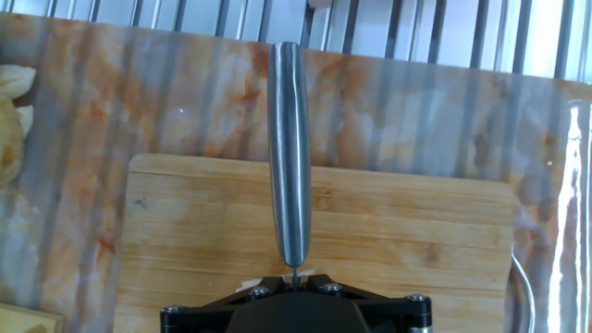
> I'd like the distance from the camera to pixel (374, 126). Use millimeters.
387mm
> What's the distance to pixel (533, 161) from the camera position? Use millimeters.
386mm
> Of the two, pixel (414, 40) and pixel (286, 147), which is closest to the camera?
pixel (286, 147)
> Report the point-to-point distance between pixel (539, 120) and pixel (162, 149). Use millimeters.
350mm
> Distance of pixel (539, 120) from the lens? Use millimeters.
389mm
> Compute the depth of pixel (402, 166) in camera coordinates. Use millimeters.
385mm
